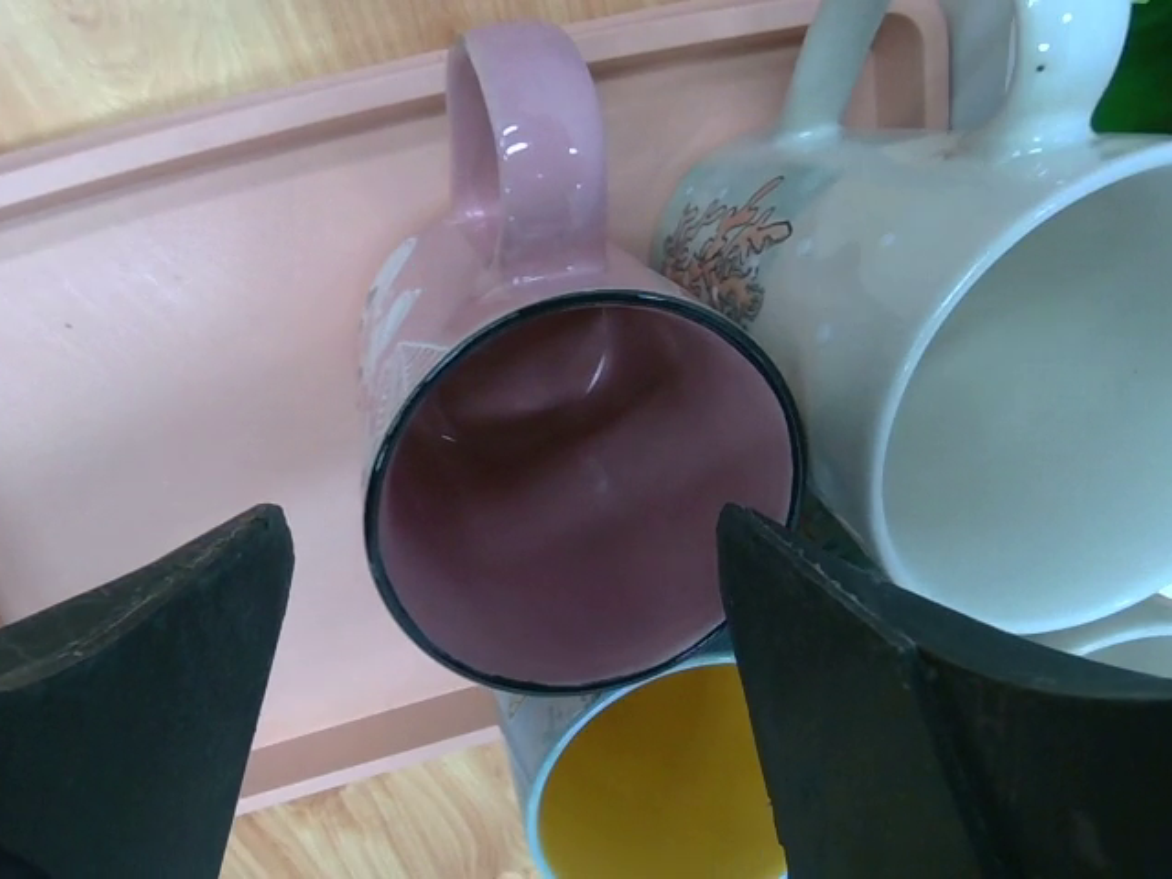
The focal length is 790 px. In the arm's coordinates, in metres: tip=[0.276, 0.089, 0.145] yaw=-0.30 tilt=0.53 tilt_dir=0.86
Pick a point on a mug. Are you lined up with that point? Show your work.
Mug: pixel (958, 376)
Going straight down, the gripper lands at: (411, 355)
Gap right in the picture: about 0.143 m
Gap up in the picture: about 0.005 m, after correcting for the viewing angle (in raw pixels, the point is below the landing spot)
Picture right, in the arm's axes = (cos(yaw), sin(yaw)) = (cos(-0.30), sin(-0.30)) = (0.955, -0.296)
Picture up, in the arm's axes = (-sin(yaw), cos(yaw)) = (0.296, 0.955)
Move = gap right * picture right + gap up * picture up = 0.143 * (0.955, -0.296) + 0.005 * (0.296, 0.955) = (0.138, -0.038) m
Target = tip + move = (0.276, 0.089) + (0.138, -0.038) = (0.414, 0.051) m
Distance to move = sqrt(0.138^2 + (-0.038)^2) = 0.143 m
Lined up (within 0.02 m)? 0.143 >= 0.02, so no
